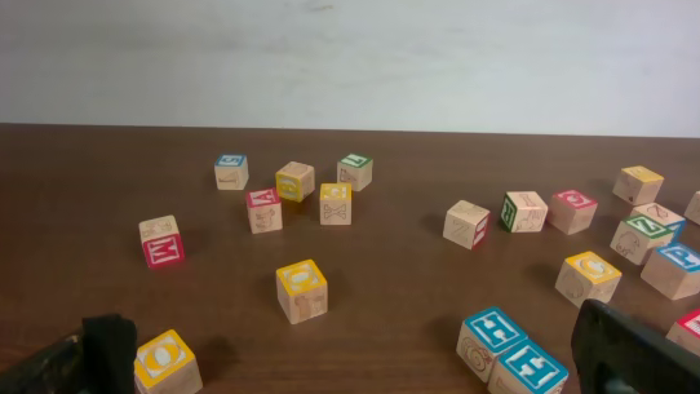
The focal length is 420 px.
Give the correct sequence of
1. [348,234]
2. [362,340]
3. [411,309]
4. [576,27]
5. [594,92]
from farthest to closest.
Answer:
[594,92] → [576,27] → [348,234] → [411,309] → [362,340]

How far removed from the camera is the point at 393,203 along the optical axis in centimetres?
46.2

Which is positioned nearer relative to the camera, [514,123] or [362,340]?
[362,340]

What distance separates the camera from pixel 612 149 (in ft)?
1.959

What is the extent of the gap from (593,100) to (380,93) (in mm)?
308

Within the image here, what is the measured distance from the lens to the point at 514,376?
250 mm

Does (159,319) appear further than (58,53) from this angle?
No

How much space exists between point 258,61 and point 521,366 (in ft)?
1.629

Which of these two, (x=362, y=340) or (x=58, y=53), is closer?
(x=362, y=340)

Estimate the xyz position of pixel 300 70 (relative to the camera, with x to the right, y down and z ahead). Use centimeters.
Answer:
(-7.1, -18.0, 58.9)

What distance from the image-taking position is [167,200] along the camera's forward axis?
457 millimetres

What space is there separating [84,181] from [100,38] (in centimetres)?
22.0

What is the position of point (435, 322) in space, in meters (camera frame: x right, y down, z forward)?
(0.065, 0.095, 0.322)

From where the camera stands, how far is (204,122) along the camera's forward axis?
63.2cm

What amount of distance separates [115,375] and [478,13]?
581 mm

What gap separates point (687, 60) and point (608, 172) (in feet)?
0.689

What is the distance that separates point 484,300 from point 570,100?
40.5 cm

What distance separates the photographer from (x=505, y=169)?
53.7 centimetres

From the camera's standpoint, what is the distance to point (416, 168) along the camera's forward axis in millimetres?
535

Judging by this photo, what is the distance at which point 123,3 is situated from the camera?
1.785 ft

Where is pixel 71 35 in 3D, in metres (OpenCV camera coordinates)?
(-0.388, -0.225, 0.566)

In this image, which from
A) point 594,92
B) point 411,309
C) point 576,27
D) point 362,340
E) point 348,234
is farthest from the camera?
point 594,92

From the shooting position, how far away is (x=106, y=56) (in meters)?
0.582
